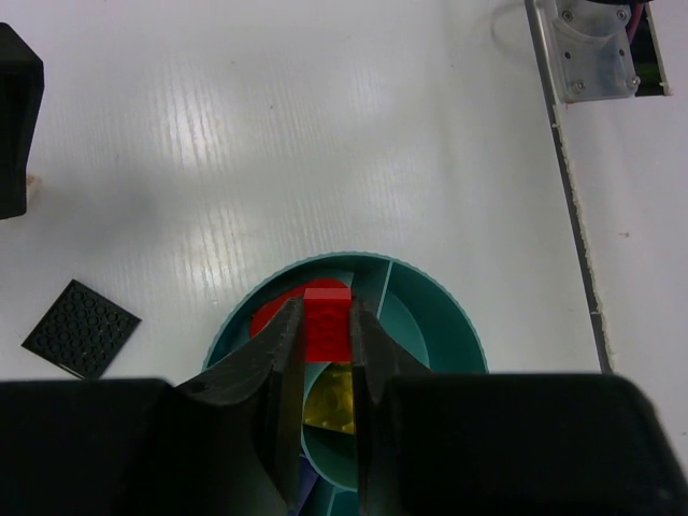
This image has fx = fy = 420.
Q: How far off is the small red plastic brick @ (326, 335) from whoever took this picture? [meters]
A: Roughly 0.142 m.
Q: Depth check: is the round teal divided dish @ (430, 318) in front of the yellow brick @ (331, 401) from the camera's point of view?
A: No
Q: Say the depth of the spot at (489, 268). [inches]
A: The spot at (489, 268) sits about 13.1 in away.
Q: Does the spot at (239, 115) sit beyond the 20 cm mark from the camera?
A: Yes
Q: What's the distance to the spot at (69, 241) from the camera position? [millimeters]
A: Maybe 262 mm.
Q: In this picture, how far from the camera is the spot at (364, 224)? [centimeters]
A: Maybe 31.1 cm.
